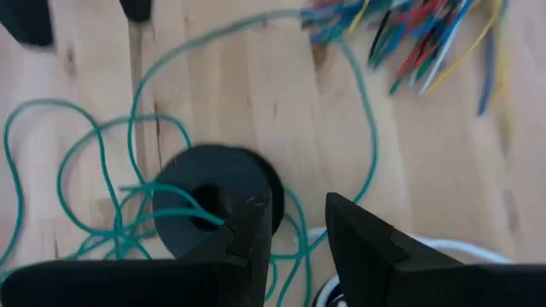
the spot at pixel (468, 247) z-depth (m): 0.155
the spot at pixel (8, 136) depth from viewpoint (m): 0.213
straight-line distance the spot at pixel (51, 269) to the spot at pixel (468, 247) (m): 0.187
sensor-to-spot at pixel (51, 269) distance (m): 0.034
the spot at pixel (527, 76) / the spot at pixel (238, 90) distance (m): 0.175
additional distance the spot at pixel (40, 85) beyond the spot at pixel (367, 96) (m): 0.039
the spot at pixel (527, 76) camera range (m): 0.161
the spot at pixel (238, 90) observed depth (m): 0.188
